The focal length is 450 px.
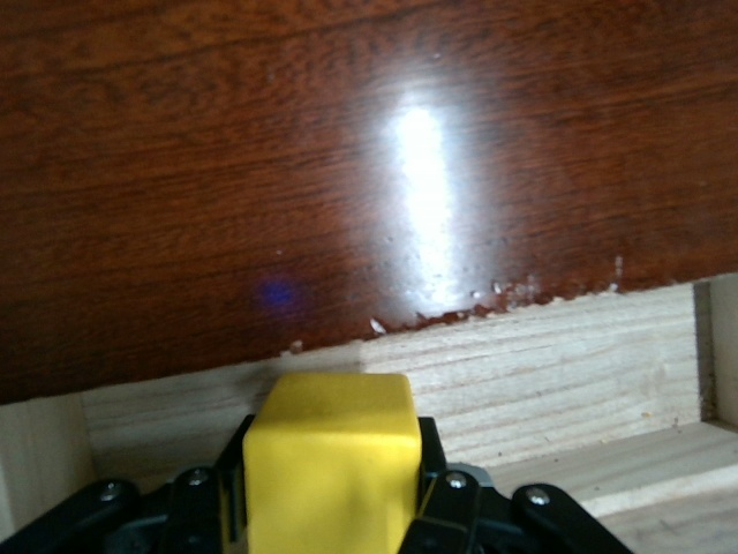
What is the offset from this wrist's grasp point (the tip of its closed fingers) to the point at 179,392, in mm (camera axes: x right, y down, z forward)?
(-71, -12, 24)

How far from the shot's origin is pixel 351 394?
14.6 centimetres

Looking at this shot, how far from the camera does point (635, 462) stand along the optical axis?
7.97 inches

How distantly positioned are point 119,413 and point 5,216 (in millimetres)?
109

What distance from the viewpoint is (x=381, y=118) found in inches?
4.44

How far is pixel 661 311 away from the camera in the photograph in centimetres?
22.5

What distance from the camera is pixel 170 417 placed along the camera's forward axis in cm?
18.8

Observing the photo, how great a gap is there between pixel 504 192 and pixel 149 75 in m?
0.093

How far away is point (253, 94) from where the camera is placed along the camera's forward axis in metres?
0.109

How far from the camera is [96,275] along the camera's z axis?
0.107 metres

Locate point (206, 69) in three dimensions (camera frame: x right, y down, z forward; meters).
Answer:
(-0.040, -0.051, 0.108)

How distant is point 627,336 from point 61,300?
234 mm

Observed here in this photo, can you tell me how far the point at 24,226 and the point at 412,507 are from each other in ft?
0.402

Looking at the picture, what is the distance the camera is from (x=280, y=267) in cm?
11.1

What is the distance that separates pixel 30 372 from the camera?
10.6 cm

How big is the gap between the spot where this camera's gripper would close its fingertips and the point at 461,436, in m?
0.071

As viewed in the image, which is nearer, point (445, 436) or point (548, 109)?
point (548, 109)

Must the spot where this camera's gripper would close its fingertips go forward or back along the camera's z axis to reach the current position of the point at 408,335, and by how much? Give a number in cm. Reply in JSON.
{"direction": "forward", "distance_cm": 3.9}

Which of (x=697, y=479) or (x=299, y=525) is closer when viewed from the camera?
(x=299, y=525)

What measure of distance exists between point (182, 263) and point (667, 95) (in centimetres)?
13.7

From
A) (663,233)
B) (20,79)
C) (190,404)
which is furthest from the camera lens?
(190,404)

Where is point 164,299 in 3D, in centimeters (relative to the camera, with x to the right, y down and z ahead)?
(-5.1, 0.5, 10.9)

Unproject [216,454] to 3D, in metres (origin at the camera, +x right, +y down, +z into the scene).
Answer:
(-0.067, 0.076, 0.192)

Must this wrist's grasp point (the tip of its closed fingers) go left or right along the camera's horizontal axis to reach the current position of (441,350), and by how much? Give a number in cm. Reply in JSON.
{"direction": "right", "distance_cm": 4.3}

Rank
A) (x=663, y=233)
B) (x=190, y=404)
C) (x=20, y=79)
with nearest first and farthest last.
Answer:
(x=20, y=79) < (x=663, y=233) < (x=190, y=404)

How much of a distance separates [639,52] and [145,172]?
5.25 inches

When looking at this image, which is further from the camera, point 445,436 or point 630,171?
point 445,436
